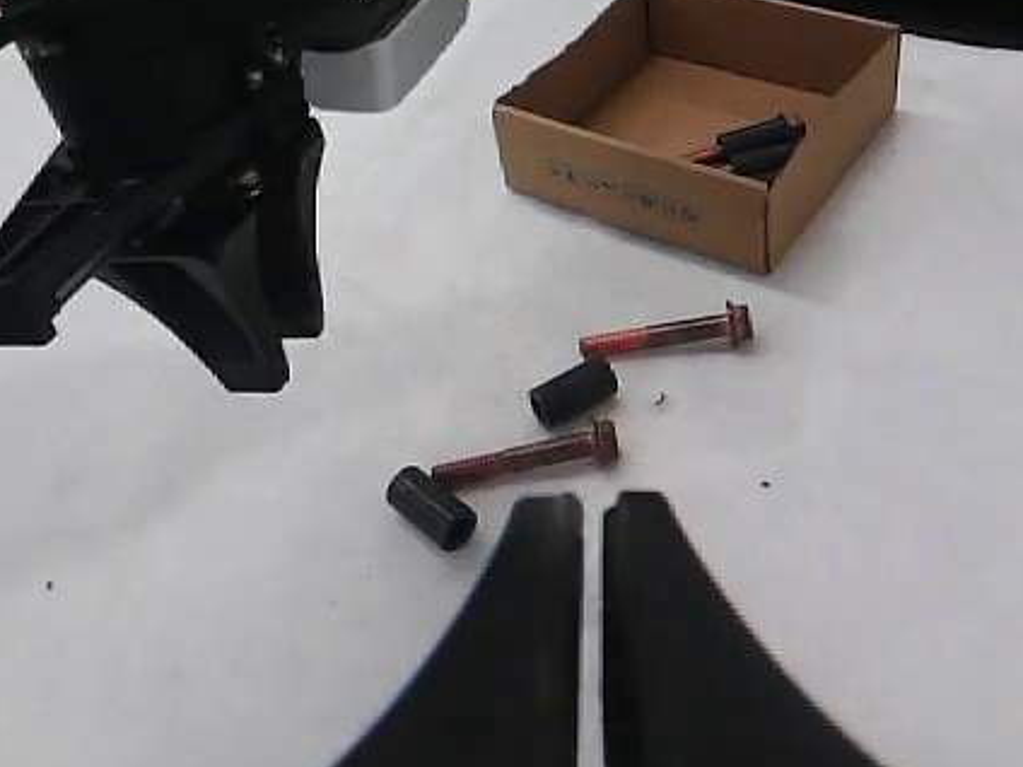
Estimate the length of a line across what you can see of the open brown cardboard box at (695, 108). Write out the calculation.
Physical size ~ 16.3 cm
Edge pixels: (549, 61), (857, 160)
Size in the image = sqrt((857 - 549)**2 + (160 - 61)**2) = 324 px
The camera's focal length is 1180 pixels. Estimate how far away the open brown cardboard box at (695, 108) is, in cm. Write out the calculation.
Distance from the camera = focal length * physical size / size in the image = 1180 * 16.3 / 324 = 59.4 cm
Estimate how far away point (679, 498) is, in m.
0.449
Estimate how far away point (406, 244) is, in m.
0.580
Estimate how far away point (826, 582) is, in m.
0.415
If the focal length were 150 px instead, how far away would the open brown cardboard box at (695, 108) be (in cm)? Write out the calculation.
Distance from the camera = focal length * physical size / size in the image = 150 * 16.3 / 324 = 7.5 cm
